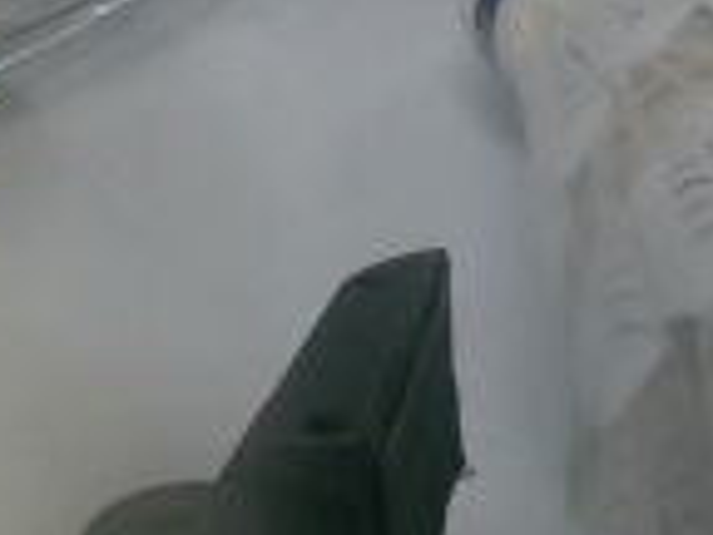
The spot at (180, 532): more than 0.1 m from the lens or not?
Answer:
no
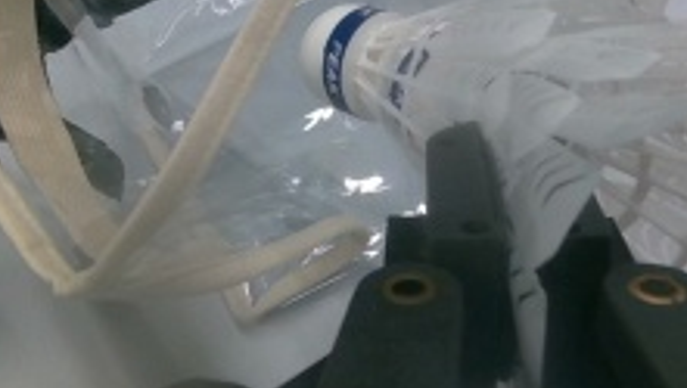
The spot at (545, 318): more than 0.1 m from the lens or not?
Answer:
no
